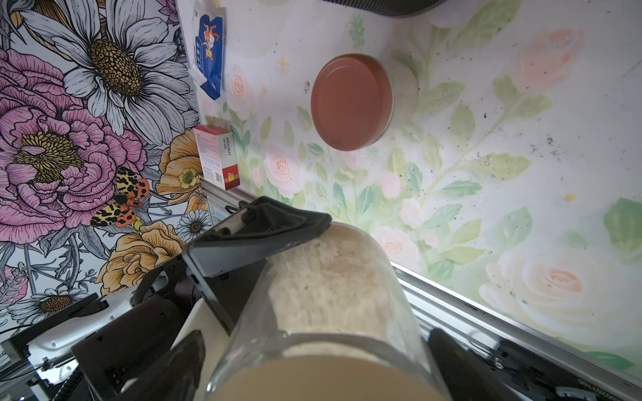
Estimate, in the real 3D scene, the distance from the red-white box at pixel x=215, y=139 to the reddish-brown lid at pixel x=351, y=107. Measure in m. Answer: 0.395 m
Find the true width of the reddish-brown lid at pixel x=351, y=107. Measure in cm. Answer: About 8.3 cm.
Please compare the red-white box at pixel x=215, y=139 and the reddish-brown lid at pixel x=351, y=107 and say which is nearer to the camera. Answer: That would be the reddish-brown lid.
